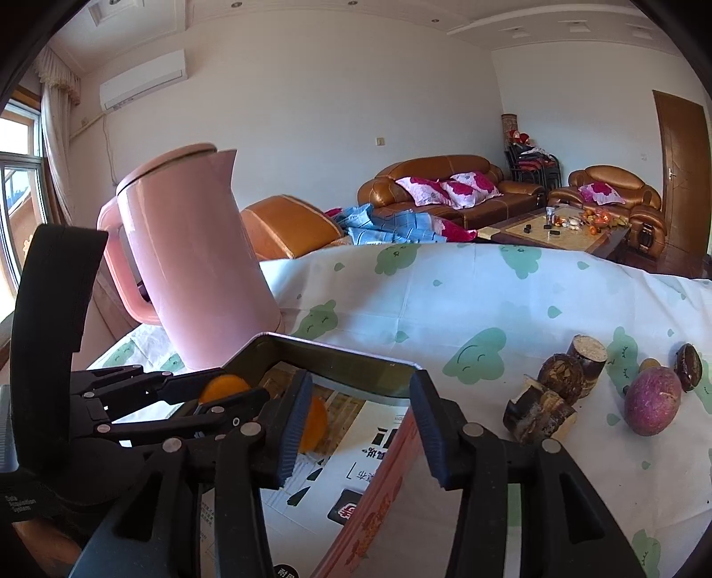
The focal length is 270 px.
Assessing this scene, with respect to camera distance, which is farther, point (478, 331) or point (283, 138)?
point (283, 138)

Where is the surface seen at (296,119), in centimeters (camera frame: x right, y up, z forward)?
(-55.0, 166.1, 196.9)

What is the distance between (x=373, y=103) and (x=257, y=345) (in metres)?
2.911

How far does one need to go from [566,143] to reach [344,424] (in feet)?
14.305

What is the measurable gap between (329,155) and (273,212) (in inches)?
56.30

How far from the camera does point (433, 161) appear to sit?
252.5 centimetres

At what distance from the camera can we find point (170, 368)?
0.932 ft

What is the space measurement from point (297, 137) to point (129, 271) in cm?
232.4

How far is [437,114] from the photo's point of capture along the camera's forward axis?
2.572 meters

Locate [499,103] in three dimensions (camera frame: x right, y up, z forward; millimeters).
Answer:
(2183, 3140, 2921)

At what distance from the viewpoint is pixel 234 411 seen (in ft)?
0.426

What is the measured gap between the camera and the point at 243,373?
211 millimetres

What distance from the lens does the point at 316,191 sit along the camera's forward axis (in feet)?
7.633

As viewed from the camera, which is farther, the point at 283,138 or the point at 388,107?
the point at 388,107

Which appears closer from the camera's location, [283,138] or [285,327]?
[285,327]

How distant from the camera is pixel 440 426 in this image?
7.6 centimetres

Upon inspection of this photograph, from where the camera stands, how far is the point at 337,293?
12.03 inches

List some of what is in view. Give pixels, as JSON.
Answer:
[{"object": "purple fruit", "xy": [651, 402]}]
